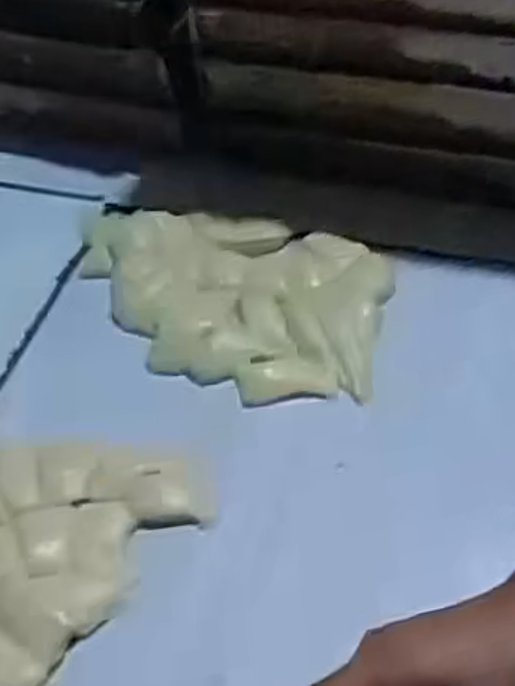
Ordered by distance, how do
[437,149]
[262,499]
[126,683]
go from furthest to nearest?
1. [437,149]
2. [262,499]
3. [126,683]

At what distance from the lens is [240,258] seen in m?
0.72

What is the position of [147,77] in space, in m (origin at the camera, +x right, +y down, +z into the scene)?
(-0.086, -0.212, 0.745)

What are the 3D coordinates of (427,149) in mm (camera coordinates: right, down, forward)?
(134, -154, 717)

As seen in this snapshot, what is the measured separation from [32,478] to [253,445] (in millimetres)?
138

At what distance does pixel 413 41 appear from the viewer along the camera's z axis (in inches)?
24.94

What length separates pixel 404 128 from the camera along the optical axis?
706 millimetres

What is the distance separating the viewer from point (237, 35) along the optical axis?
681 millimetres

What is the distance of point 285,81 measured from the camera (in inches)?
27.80

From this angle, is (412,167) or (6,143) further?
(6,143)

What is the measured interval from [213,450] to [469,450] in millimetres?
168

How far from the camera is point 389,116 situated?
27.57 inches

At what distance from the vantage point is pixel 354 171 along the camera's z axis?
76.1 centimetres

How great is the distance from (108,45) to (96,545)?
0.39 metres

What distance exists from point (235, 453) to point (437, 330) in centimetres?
16.3

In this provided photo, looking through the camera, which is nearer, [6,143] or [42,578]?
[42,578]

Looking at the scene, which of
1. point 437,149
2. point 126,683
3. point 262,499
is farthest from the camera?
point 437,149

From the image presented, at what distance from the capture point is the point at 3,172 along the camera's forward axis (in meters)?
0.84

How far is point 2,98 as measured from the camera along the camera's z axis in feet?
2.73

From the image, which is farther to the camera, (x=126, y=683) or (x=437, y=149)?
(x=437, y=149)

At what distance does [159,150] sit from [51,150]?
11.0cm

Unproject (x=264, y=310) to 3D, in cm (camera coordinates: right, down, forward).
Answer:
(0.6, -2.4, 68.6)

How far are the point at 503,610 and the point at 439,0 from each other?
0.39m
